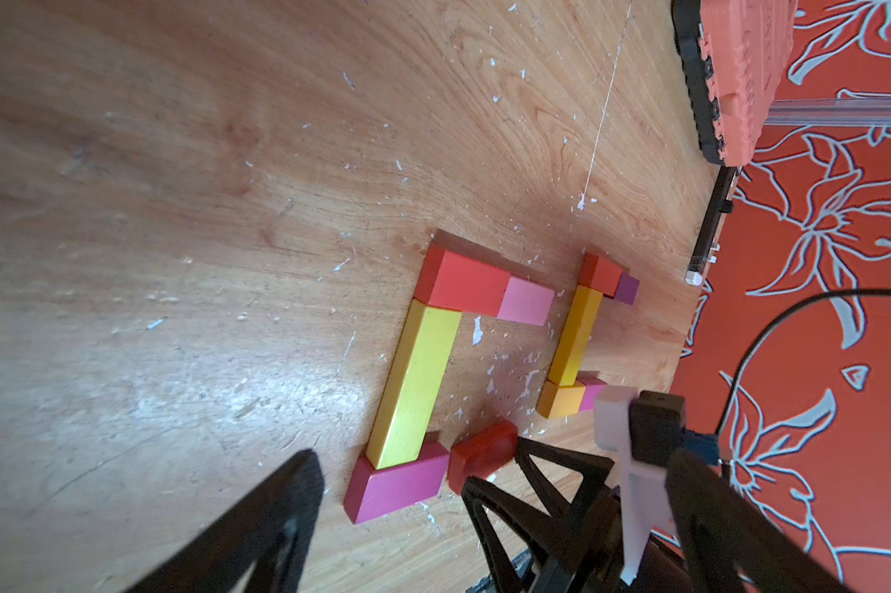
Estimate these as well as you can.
How far must the arm move sideways so the gripper is aligned with the white bracket @ (616, 426), in cm? Roughly is fine.
8 cm to the right

How much approach distance remains between the fingertips and the white bracket @ (616, 426), in cm? Roughly is fine.
10 cm

